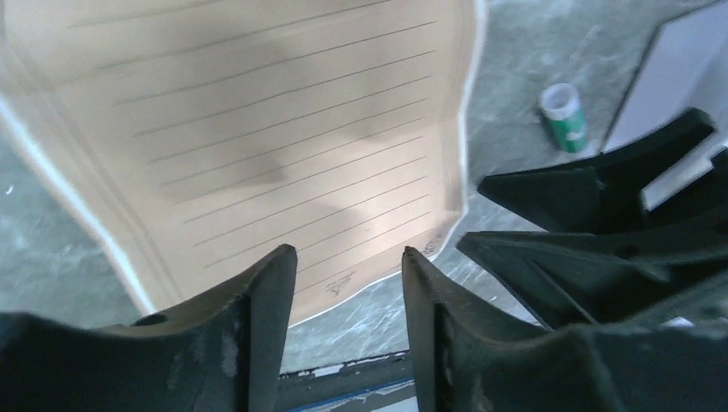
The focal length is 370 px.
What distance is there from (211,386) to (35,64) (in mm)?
107

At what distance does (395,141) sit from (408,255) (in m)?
0.083

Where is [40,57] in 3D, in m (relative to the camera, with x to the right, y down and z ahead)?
(-0.093, -0.043, 0.106)

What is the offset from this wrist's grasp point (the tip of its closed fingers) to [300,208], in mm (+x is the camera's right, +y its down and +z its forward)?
(-26, -18, 42)

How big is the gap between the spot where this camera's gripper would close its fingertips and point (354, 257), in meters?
0.093

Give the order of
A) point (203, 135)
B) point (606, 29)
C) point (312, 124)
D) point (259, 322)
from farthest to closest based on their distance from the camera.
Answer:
point (606, 29) > point (312, 124) > point (203, 135) > point (259, 322)

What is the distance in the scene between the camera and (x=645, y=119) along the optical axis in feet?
1.064

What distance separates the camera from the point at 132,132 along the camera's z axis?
13.0 centimetres

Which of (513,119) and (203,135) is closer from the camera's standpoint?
(203,135)

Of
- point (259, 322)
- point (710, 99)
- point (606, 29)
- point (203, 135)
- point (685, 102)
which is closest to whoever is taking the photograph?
point (259, 322)

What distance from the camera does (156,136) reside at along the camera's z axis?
0.442ft

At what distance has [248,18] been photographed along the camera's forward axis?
0.125 meters

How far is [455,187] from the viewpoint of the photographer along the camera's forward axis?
24.9 centimetres

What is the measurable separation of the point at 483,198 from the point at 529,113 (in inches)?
2.68

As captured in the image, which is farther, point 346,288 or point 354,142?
point 346,288

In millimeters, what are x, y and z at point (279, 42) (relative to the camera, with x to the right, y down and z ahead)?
(-31, -61, 135)

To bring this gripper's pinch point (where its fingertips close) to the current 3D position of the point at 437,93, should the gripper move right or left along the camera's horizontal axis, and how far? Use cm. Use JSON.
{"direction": "right", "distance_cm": 4.4}

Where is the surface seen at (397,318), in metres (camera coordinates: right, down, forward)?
(0.030, 0.099, 0.332)

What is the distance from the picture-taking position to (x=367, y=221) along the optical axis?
0.225m

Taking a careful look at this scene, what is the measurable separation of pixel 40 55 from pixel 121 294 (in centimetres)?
10.8

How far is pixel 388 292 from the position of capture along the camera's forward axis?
0.965 feet

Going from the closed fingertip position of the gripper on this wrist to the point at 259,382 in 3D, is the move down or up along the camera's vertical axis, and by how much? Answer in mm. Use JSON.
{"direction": "down", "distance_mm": 29}

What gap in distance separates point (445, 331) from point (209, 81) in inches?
4.56

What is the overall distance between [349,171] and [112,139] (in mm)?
103

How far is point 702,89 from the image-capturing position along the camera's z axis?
0.350 metres

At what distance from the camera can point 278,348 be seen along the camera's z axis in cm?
12.1

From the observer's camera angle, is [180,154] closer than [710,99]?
Yes
